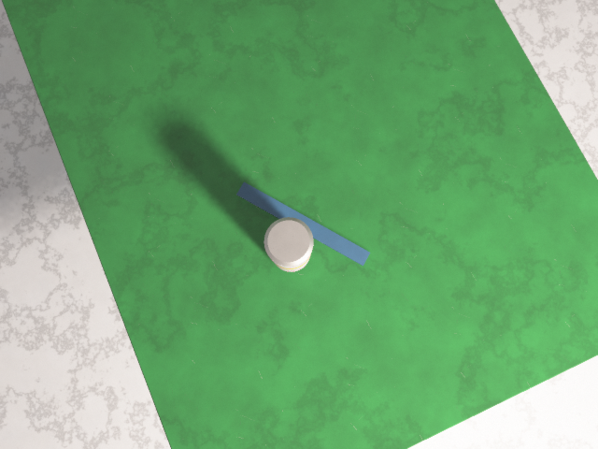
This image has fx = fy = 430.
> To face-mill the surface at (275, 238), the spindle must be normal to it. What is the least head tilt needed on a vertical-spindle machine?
0 degrees
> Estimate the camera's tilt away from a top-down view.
9 degrees
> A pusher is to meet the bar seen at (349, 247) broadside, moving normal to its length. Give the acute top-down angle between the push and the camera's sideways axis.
60 degrees
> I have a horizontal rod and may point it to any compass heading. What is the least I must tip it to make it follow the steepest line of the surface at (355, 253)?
0 degrees
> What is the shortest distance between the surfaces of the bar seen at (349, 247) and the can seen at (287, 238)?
0.006 meters
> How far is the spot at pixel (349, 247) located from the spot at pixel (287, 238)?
0.154 meters
